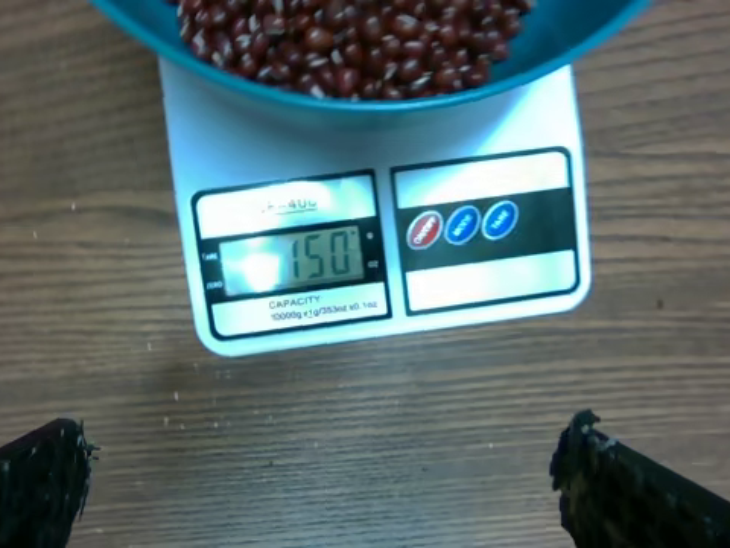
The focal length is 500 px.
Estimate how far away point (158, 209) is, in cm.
20.1
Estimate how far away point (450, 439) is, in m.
0.20
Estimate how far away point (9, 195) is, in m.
0.20
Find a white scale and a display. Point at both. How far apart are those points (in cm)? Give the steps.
White scale: pixel (385, 226), depth ≈ 18.4 cm
Display: pixel (294, 259), depth ≈ 18.4 cm
Difference in the image plane ≈ 3.6 cm
Depth difference = 18.4 - 18.4 = 0.0 cm
Distance = sqrt(difference in the image plane^2 + depth difference^2) = sqrt(3.6^2 + 0.0^2) = 3.6 cm
